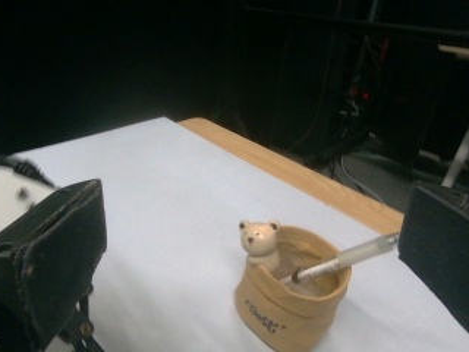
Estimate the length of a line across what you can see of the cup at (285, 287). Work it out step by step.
Real span ≈ 8.2 cm
Opposite edges: (240, 284), (346, 291)
Span in the image = sqrt((346 - 240)^2 + (291 - 284)^2) = 106 px
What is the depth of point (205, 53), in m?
1.437
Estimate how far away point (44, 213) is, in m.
0.070
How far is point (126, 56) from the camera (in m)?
1.147
